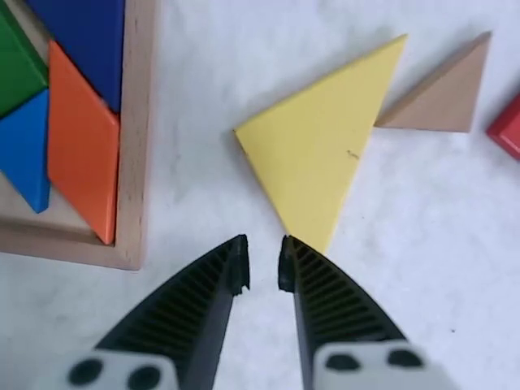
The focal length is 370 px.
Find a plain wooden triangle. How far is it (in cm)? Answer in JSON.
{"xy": [447, 93], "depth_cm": 12.7}
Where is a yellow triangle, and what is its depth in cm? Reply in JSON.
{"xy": [321, 154], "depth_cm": 13.5}
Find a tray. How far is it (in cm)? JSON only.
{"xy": [138, 122], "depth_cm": 13.9}
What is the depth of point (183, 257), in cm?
15.4
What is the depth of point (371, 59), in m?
0.126
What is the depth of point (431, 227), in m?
0.148
